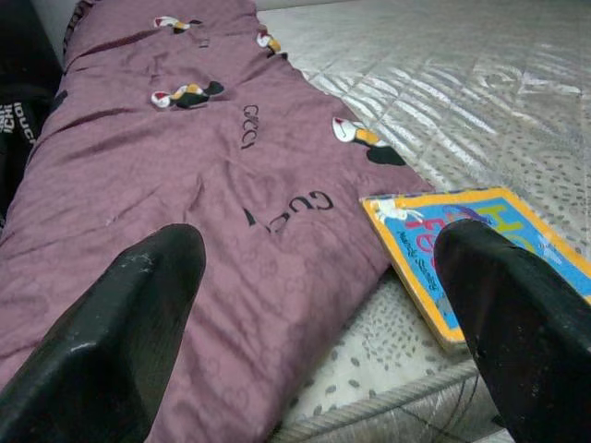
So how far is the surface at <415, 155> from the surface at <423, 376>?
about 32.2 cm
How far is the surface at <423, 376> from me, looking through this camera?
about 27.3 cm
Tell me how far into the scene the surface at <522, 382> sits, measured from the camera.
about 6.8 cm
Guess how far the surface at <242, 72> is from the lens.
about 71.8 cm
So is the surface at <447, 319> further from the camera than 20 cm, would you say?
yes
